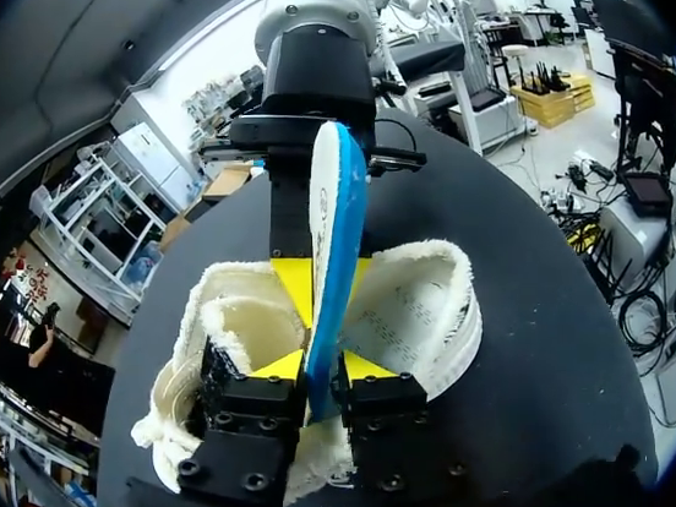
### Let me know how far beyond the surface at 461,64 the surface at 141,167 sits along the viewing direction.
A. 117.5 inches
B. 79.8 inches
B. 79.8 inches

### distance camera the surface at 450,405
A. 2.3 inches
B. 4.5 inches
B. 4.5 inches

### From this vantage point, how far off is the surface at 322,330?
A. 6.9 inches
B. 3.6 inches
B. 3.6 inches

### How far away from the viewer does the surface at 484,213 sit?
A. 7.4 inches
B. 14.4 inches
A. 7.4 inches

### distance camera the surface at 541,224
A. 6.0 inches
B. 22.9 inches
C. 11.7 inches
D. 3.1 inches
A. 6.0 inches

